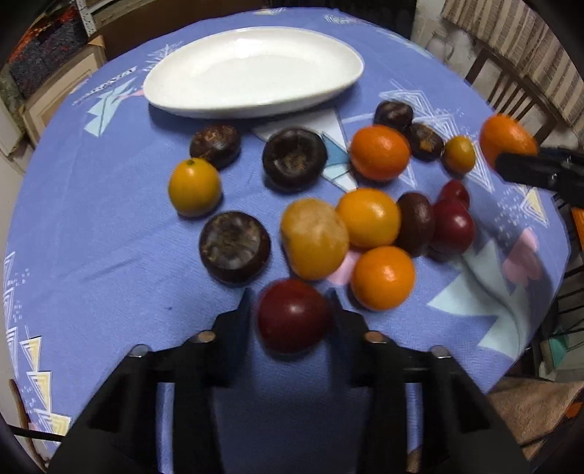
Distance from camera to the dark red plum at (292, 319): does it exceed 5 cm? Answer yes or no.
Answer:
yes
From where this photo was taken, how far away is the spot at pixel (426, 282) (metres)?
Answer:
0.129 m
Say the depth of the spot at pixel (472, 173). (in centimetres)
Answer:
17.2 cm
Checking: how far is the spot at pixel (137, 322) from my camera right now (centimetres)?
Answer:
11.6 cm
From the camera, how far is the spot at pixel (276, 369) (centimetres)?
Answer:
11.0 cm
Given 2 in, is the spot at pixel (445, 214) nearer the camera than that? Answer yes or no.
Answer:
no
